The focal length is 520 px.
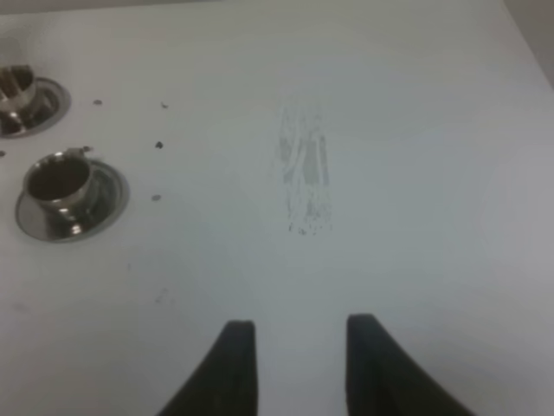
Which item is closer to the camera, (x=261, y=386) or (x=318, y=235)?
(x=261, y=386)

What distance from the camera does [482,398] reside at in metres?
0.360

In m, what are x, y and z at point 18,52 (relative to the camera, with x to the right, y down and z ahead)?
(-0.316, -0.196, 0.649)

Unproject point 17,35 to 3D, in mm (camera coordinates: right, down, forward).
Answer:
(-330, -226, 675)

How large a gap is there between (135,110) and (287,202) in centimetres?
21.3

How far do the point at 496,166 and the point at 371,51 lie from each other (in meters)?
0.214

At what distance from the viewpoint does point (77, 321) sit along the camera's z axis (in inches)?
16.21

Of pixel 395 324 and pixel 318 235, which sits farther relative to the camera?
pixel 318 235

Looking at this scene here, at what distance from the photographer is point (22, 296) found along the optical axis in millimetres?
429

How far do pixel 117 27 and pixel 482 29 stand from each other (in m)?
0.455

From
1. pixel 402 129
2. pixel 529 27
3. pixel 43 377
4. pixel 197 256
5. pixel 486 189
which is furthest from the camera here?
pixel 529 27

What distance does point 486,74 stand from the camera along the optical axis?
1.905 feet

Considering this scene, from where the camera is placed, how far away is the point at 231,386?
0.087 meters

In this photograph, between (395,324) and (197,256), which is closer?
(395,324)

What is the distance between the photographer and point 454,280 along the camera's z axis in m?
0.419

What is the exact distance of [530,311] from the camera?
39.9 centimetres

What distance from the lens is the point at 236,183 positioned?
1.628 feet

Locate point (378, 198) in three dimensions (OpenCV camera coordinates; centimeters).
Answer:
(9.5, -1.2, 47.6)

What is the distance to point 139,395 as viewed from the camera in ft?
1.223

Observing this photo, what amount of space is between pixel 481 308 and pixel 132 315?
0.889 feet

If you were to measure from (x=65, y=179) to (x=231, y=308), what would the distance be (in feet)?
0.622

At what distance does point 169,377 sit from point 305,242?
15.5cm

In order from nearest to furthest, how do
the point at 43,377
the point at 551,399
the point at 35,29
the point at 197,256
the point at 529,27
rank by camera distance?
the point at 551,399 → the point at 43,377 → the point at 197,256 → the point at 529,27 → the point at 35,29
